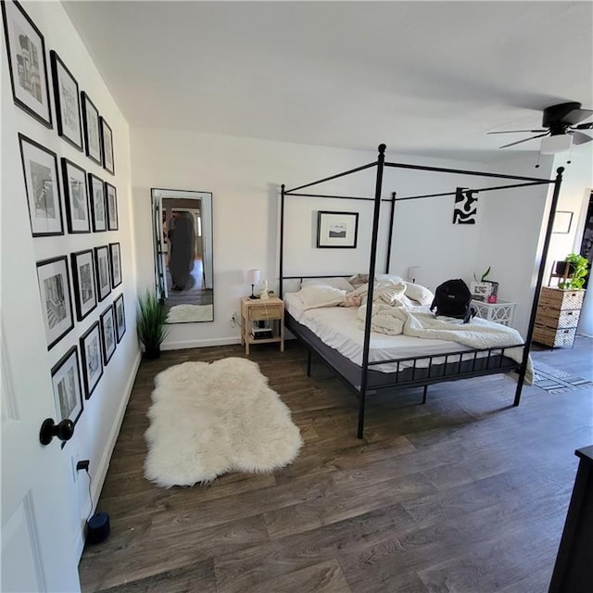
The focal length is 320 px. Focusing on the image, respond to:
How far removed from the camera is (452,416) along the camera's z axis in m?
2.77

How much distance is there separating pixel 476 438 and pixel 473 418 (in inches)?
11.8

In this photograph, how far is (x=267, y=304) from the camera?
3.84m

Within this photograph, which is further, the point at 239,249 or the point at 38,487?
the point at 239,249

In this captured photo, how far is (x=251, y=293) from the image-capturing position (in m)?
4.15

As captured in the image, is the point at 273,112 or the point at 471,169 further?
the point at 471,169

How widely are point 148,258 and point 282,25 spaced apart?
278cm

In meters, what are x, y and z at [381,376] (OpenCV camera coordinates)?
(0.63, 0.60, 2.39)

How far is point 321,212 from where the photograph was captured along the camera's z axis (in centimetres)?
421

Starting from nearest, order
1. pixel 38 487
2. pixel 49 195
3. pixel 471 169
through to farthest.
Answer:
pixel 38 487, pixel 49 195, pixel 471 169

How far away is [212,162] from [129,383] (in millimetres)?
2538

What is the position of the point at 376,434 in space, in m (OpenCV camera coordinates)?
(0.62, 1.07, 2.50)

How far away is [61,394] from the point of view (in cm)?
139

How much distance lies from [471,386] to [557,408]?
70 cm

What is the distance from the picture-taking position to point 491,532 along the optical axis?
170 cm

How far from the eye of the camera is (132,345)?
327cm

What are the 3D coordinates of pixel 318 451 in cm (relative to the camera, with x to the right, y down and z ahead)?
(15, 110, 227)

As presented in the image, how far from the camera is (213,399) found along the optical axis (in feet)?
9.30

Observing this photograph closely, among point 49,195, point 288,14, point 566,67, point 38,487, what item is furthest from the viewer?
point 566,67

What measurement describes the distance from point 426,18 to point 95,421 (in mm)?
2807

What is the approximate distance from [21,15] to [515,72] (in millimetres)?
2611

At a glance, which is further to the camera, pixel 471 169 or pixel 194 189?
pixel 471 169

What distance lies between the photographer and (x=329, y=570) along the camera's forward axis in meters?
1.48
